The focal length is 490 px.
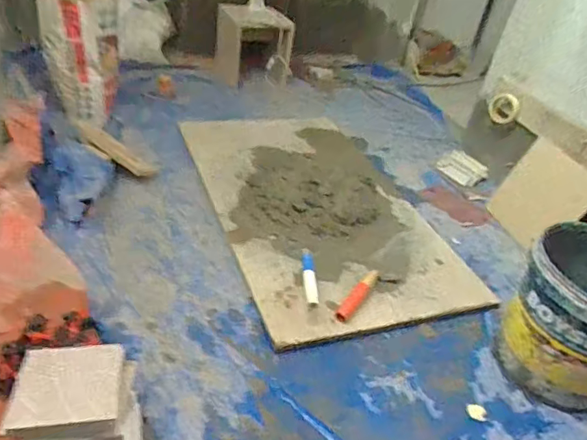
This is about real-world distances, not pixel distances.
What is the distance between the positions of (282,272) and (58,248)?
55.0 centimetres

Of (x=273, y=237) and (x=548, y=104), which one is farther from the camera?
(x=548, y=104)

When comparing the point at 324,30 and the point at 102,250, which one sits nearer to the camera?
the point at 102,250

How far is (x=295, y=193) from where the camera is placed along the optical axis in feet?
4.659

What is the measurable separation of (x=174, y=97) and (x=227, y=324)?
3.677 feet

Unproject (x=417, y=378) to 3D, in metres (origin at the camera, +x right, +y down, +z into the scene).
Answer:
(0.276, 0.354, 1.112)

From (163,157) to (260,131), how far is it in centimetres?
36.8

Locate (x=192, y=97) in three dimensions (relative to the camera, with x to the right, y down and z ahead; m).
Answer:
(-0.401, -0.488, 1.938)

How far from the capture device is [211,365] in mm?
1039

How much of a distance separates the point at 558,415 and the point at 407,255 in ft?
1.671

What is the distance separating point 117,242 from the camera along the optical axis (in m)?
1.265

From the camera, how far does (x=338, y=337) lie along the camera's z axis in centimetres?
114.6

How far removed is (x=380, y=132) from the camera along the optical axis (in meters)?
2.020

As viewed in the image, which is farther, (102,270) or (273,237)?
(273,237)

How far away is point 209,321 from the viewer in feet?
3.715

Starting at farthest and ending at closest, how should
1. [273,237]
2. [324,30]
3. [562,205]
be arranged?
[324,30] > [562,205] > [273,237]

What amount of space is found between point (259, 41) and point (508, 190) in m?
1.160

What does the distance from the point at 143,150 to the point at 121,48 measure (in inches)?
26.90

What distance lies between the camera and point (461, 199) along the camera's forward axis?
1.616 metres

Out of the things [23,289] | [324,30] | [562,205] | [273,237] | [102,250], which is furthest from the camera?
[324,30]

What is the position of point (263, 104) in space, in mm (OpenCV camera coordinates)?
(-123, -478, 2025)

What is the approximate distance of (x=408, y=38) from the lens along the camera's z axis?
230.0cm

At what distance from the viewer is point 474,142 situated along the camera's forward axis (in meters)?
1.800
